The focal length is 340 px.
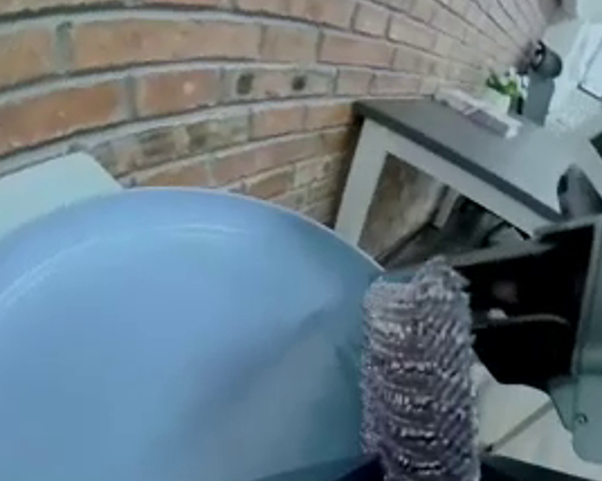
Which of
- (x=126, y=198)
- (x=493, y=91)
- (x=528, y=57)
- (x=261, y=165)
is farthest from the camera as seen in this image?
(x=528, y=57)

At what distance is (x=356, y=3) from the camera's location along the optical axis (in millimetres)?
523

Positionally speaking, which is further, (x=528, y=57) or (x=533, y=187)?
(x=528, y=57)

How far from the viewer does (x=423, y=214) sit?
1.59m

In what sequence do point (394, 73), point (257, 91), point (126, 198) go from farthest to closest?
1. point (394, 73)
2. point (257, 91)
3. point (126, 198)

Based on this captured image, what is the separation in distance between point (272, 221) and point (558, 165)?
904 mm

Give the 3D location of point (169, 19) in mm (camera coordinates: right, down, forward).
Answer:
(-149, -230, 348)

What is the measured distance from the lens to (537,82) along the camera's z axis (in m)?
1.50

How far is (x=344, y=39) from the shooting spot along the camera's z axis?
55.9 centimetres

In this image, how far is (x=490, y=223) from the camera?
2009mm

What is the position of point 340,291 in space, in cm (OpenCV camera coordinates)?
(2.3, 3.0, 20.6)

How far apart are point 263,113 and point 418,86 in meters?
0.52

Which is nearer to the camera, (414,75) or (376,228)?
(414,75)

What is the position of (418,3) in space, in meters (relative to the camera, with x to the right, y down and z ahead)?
(0.211, -0.510, 0.636)

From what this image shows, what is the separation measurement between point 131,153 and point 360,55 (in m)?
0.43

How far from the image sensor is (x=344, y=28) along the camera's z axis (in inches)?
21.37

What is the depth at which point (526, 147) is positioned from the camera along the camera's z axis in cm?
79.1

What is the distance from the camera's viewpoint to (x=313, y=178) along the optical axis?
2.365 ft

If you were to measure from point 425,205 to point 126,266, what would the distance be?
58.92 inches

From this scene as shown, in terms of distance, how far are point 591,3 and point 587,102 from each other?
0.71 meters

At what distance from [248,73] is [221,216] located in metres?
0.33

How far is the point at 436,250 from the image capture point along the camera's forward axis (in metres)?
1.64

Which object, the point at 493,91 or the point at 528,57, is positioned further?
the point at 528,57
